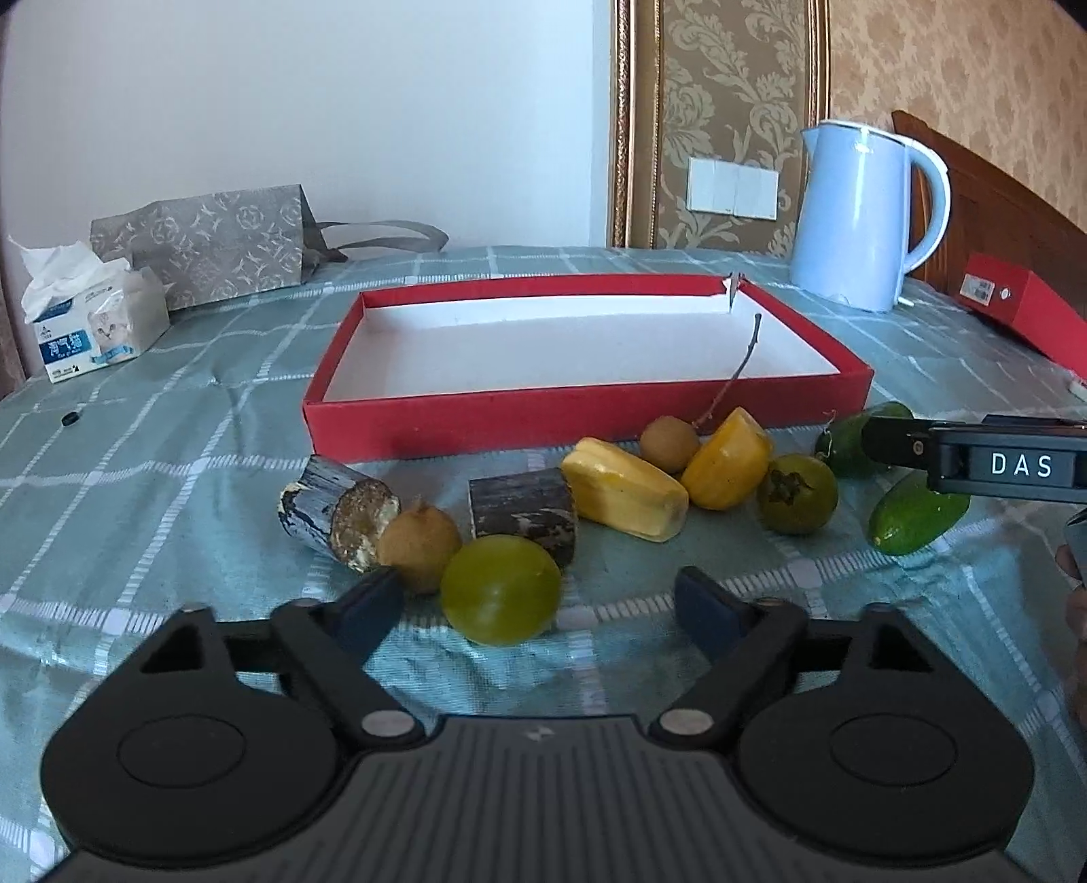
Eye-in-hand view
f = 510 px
**Question:** Looking at this photo, is the light blue kettle at column 850, row 259 or the red box at column 367, row 409 farther from where the picture was taken?
**Answer:** the light blue kettle

**Question:** Before the grasp: does the green tomato at column 500, row 587 fit within a 69 millimeters grip aperture? Reply YES or NO.
**Answer:** YES

